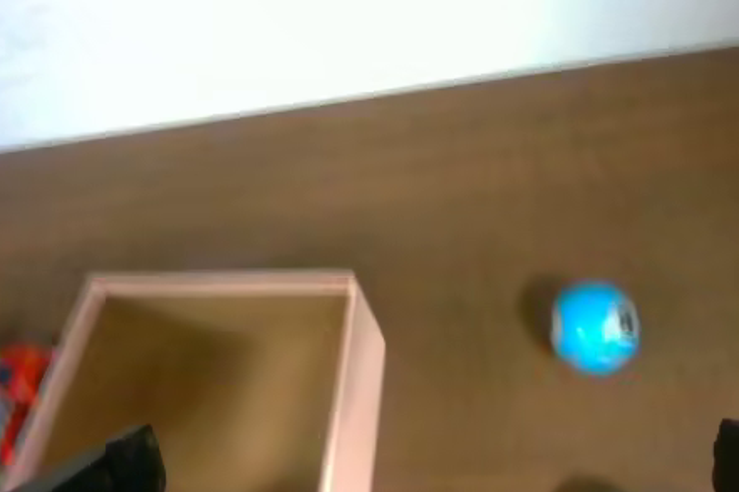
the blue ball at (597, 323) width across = 5.6 centimetres
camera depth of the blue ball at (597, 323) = 35.4 centimetres
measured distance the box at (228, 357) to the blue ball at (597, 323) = 28.4 centimetres
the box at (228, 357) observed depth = 43.6 centimetres
